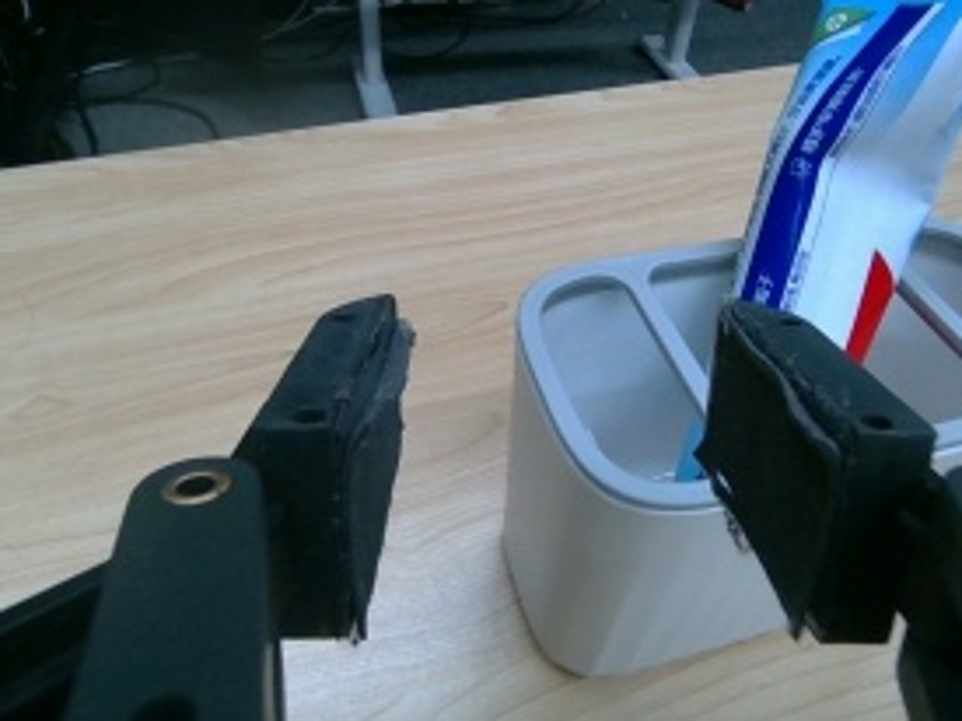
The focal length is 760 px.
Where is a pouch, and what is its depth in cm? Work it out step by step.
Position in the image: (869, 141)
Edge pixels: (794, 84), (949, 156)
Apparent span = √((949 - 794)² + (156 - 84)²) = 171 px
True span ≈ 4.3 cm
Depth = focal length × true span / apparent span = 760 × 4.3 / 171 = 19.1 cm
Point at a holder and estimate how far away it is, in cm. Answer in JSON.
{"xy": [652, 561], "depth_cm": 17.6}
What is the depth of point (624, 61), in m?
1.88
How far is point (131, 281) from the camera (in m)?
0.36
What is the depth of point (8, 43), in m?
1.44
